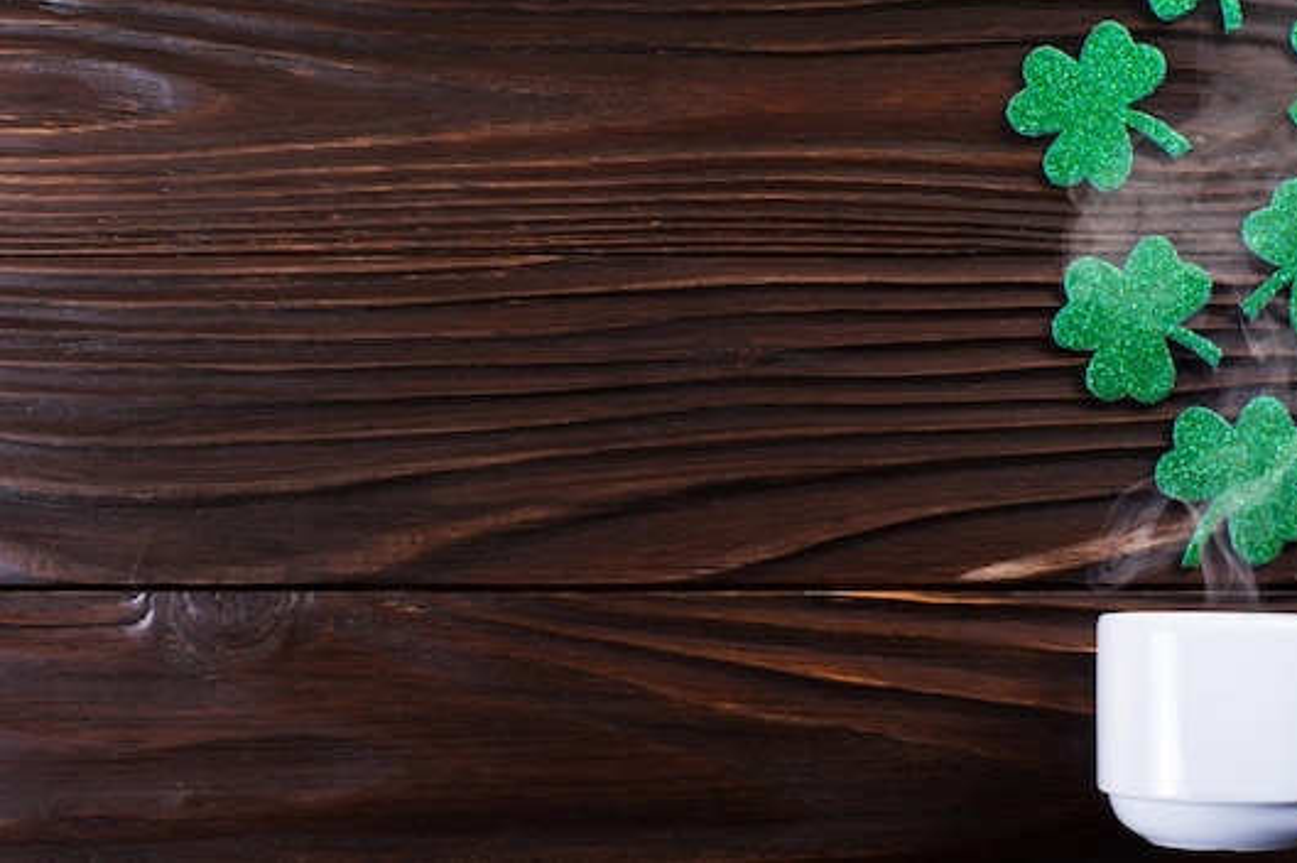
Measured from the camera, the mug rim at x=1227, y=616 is 78.0 centimetres away.
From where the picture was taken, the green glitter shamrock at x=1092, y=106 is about 85.2 centimetres away.
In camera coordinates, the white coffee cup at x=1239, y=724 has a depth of 77.2 centimetres.
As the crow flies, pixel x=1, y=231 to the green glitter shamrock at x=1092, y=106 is 35.6 centimetres.
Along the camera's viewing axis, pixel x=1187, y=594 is 84.3 centimetres out.
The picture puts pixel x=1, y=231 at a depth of 85.2 centimetres.
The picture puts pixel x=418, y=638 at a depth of 84.3 centimetres.
